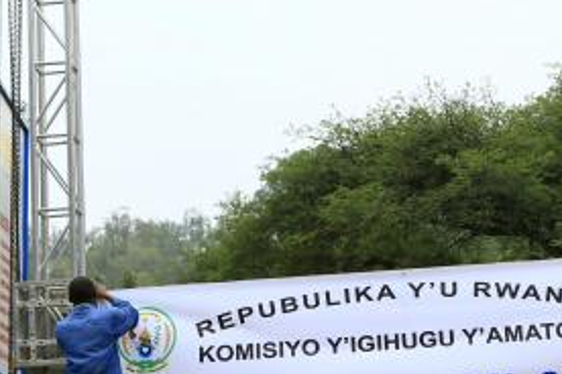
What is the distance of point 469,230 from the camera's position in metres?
29.8

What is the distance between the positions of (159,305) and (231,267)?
17491 mm

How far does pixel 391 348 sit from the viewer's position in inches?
548

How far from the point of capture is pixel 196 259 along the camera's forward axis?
113ft

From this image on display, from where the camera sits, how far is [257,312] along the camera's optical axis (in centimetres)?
1408

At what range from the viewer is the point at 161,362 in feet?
46.7

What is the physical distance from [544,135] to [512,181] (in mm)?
1972

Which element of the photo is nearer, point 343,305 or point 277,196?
point 343,305

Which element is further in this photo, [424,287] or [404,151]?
[404,151]

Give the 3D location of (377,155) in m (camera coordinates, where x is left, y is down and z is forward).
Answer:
(-1.55, -0.50, 30.43)

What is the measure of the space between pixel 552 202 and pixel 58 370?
15.0m

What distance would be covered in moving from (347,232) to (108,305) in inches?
729

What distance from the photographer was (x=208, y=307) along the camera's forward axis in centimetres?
1419

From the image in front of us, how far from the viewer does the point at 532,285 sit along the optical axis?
13.8 m

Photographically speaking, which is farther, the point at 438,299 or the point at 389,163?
the point at 389,163

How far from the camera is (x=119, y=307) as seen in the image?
35.2 ft

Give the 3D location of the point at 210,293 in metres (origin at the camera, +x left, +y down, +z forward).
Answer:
(0.52, 0.80, 14.23)

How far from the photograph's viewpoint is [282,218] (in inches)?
1232

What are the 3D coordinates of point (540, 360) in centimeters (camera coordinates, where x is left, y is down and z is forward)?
(-188, 126, 1378)

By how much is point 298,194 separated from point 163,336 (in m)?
16.9

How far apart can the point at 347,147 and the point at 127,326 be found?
2100cm
